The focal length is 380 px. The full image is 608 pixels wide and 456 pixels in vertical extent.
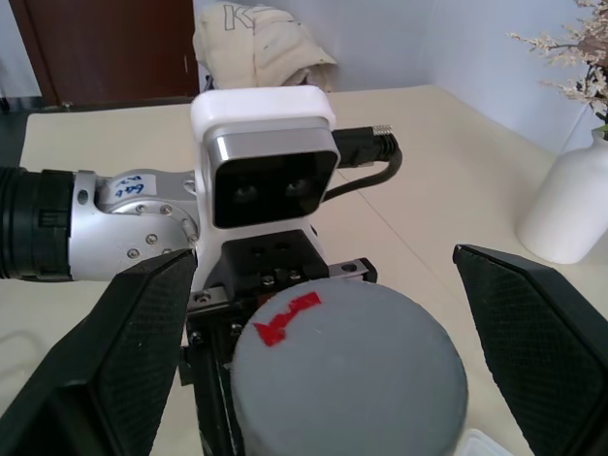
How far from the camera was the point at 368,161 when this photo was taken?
0.155 m

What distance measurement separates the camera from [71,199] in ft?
0.581

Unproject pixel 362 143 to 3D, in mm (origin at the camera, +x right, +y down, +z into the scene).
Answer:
(23, -33, 148)

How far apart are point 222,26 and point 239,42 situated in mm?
82

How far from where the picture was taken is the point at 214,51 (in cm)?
119.4

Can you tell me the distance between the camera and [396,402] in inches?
2.75

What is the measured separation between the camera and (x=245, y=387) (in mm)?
73

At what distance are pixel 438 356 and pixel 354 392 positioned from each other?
2.1 centimetres

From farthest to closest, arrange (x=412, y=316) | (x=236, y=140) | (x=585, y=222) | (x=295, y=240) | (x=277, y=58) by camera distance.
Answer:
(x=277, y=58), (x=585, y=222), (x=295, y=240), (x=236, y=140), (x=412, y=316)

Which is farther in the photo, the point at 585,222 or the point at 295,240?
the point at 585,222

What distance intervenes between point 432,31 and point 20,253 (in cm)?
88.5

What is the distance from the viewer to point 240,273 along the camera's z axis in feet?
0.447

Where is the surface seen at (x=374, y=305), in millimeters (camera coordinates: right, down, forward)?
(17, 18, 91)

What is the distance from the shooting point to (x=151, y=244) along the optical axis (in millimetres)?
188

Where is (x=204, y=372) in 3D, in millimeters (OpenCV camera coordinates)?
(-33, 47, 126)

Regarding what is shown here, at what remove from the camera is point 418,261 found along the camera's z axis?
0.412 metres

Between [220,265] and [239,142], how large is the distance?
0.056 meters

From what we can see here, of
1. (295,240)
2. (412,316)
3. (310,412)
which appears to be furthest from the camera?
(295,240)

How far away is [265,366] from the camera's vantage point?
2.95 inches

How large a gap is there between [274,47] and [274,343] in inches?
47.18

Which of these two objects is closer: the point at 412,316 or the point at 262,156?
the point at 412,316

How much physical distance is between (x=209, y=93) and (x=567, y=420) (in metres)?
0.114
